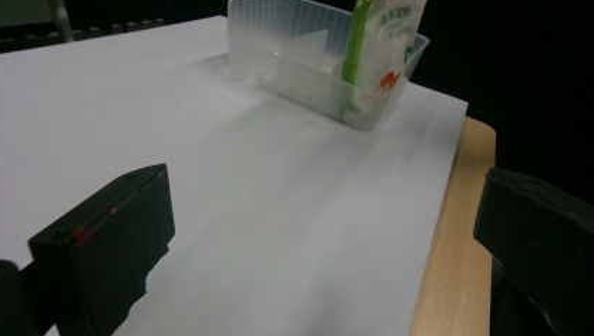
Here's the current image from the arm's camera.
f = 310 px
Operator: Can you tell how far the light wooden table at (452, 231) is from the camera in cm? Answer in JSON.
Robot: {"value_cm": 28.5}
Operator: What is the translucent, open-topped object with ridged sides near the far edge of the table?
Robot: A plastic container
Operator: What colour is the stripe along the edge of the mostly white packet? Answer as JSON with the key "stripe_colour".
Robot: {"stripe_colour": "green"}
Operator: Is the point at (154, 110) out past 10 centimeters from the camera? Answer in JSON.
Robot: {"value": true}
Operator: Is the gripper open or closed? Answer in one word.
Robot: Open
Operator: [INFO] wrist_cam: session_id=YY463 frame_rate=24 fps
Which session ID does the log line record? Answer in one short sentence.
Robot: The session ID is YY463.
